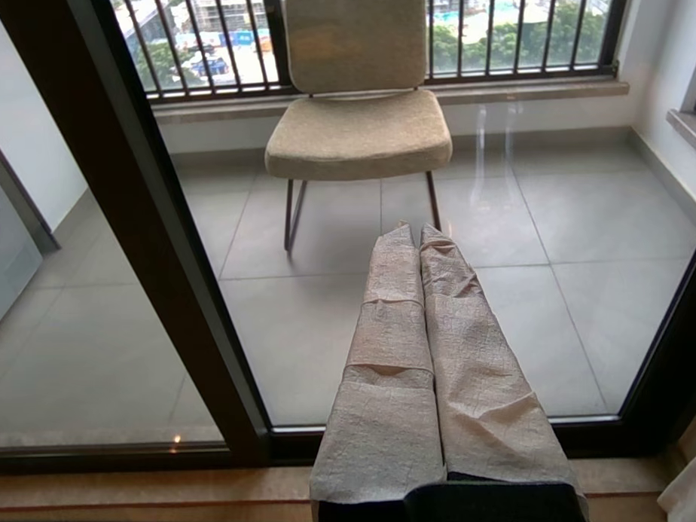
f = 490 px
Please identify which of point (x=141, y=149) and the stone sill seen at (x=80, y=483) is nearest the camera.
Point (x=141, y=149) is closer to the camera.

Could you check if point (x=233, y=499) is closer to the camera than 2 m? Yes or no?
Yes

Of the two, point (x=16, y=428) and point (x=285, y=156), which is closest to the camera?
Point (x=16, y=428) is nearer the lens.

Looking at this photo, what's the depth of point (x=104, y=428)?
Maybe 1.116 m.

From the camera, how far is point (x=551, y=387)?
1.126 m.

